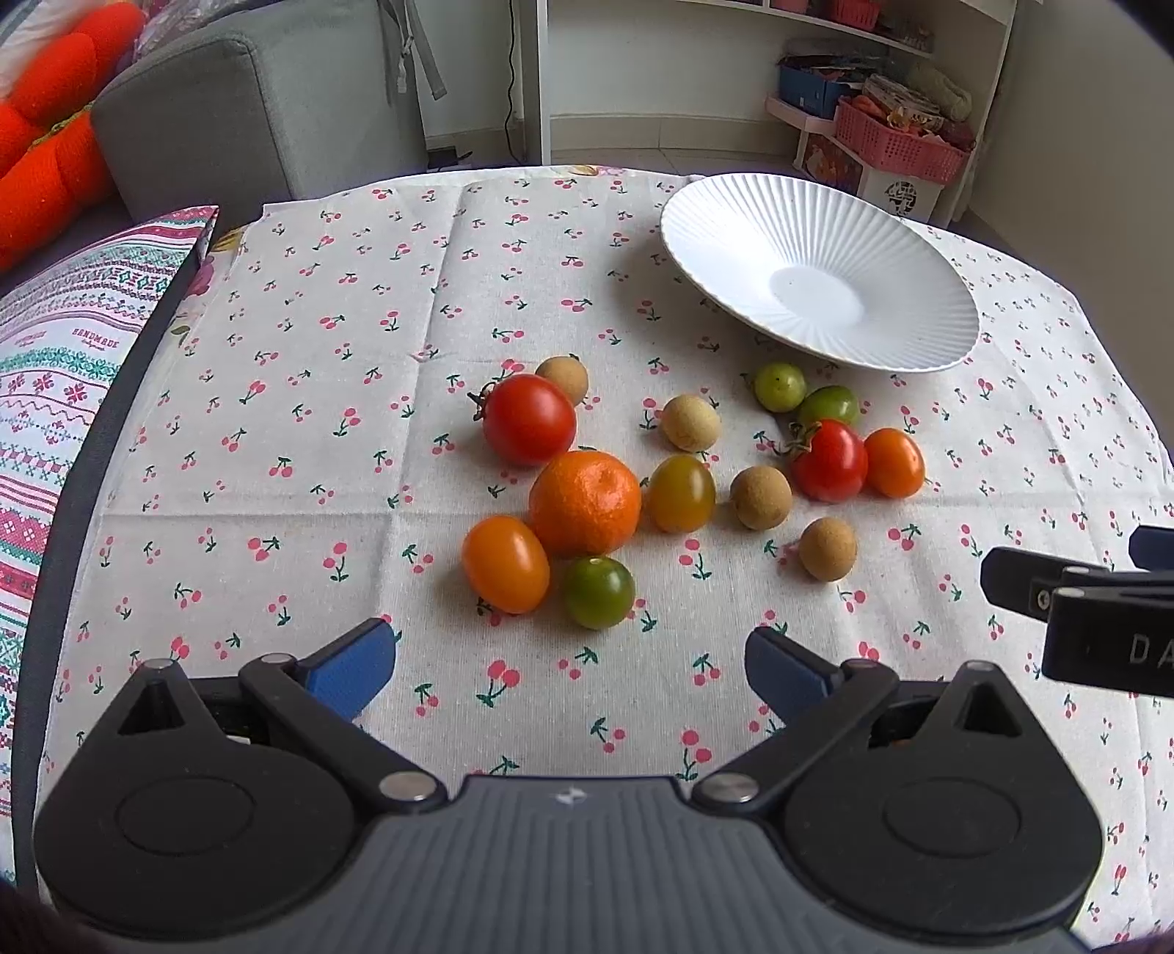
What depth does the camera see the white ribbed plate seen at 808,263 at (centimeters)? About 32.6 cm.
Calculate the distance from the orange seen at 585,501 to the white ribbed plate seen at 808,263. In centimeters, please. They're about 26.3 cm apart.
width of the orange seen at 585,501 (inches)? Just about 1.6 in.
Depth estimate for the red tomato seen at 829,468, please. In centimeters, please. The camera is 22.1 cm from the red tomato seen at 829,468.
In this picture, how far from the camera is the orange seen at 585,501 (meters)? The camera is 0.197 m from the orange seen at 585,501.
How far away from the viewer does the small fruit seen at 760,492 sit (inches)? 8.4 in or so.
